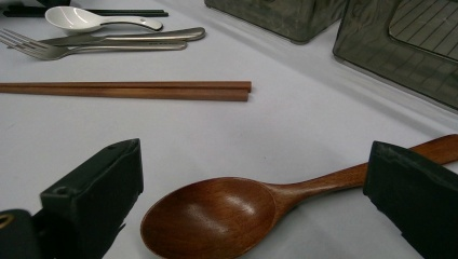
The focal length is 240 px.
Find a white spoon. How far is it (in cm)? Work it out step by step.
Pixel: (75, 19)
Endpoints: (46, 19), (155, 19)
Apparent size = 155 - 46 = 109 px
Physical size ≈ 12.1 cm
Depth = focal length × physical size / apparent size = 240 × 12.1 / 109 = 26.6 cm
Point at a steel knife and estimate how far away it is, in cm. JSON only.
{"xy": [194, 33], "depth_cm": 23.6}
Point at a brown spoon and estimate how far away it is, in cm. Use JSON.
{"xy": [211, 220], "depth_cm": 11.5}
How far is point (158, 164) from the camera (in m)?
0.150
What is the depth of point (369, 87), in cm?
17.2
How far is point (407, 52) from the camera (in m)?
0.154
